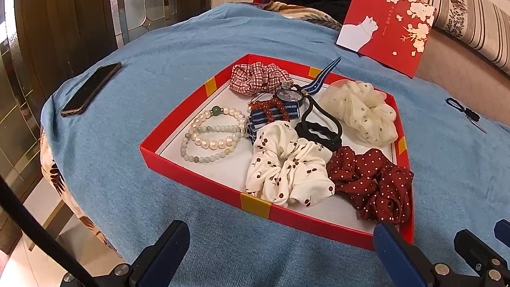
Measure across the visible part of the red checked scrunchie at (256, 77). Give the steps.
Physical size ≈ 8.5 cm
Opposite edges: (230, 82), (289, 74)
Apparent size = sqrt((289 - 230)^2 + (82 - 74)^2) = 60 px
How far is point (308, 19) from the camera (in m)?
0.612
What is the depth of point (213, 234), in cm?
16.6
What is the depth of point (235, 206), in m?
0.183
